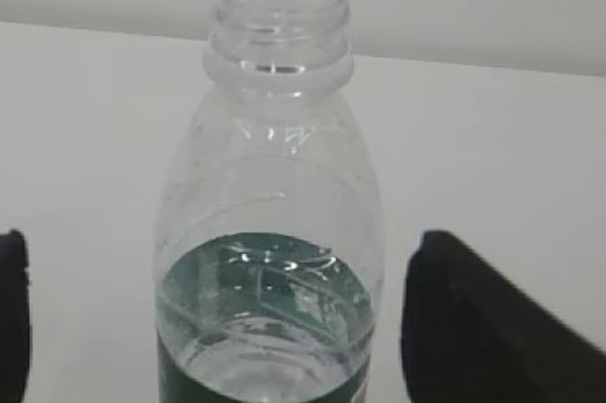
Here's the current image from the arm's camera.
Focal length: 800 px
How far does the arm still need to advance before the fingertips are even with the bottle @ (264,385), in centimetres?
4.0 centimetres.
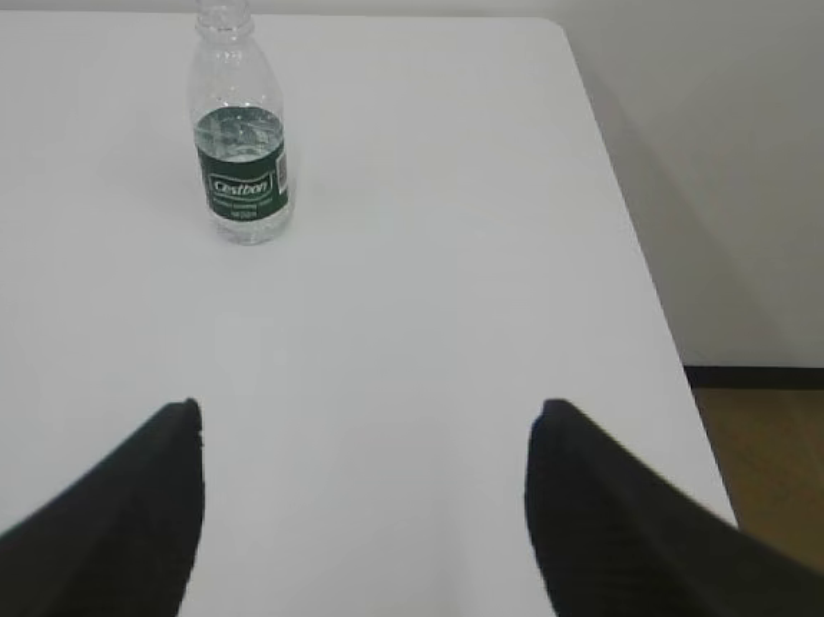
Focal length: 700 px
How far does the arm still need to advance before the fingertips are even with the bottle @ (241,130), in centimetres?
33.3 centimetres.
